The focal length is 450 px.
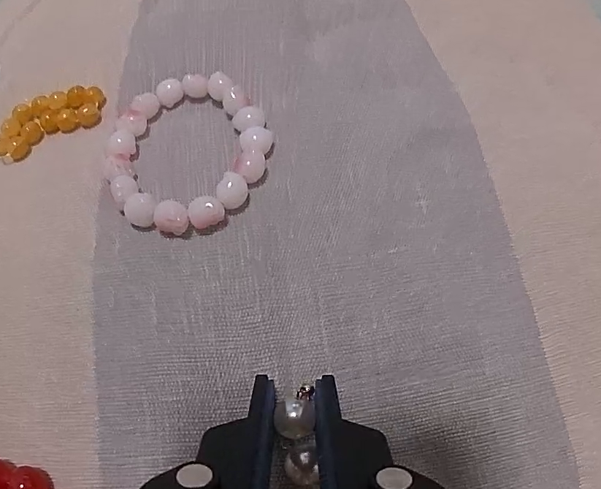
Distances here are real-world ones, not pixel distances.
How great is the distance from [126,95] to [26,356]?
0.12m

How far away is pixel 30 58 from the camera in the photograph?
21.0cm

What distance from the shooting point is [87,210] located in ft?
0.51

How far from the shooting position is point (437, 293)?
14.0 cm

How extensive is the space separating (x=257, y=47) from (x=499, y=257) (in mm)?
143

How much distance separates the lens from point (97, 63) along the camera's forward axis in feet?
0.65

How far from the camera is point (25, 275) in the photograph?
0.469ft

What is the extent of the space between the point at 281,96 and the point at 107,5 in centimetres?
15.1

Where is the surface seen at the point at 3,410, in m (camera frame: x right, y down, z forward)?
(-0.101, 0.054, 0.120)

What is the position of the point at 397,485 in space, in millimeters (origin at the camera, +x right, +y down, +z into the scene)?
(17, 42, 69)

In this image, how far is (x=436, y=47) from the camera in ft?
0.66

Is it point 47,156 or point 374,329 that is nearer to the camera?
point 374,329

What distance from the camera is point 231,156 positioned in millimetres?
165

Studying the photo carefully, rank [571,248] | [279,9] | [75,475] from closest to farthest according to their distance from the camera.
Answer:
[75,475] → [571,248] → [279,9]

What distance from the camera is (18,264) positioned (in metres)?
0.14

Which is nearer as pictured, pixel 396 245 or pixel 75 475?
pixel 75 475

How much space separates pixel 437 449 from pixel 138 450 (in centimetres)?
8.8

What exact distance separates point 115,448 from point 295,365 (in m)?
0.06

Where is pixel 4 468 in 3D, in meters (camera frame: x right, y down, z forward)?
(-0.096, 0.070, 0.108)

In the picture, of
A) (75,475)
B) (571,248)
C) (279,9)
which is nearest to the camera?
(75,475)

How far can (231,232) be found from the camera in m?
0.15

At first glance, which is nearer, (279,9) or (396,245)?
(396,245)

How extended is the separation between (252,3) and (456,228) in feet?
0.55
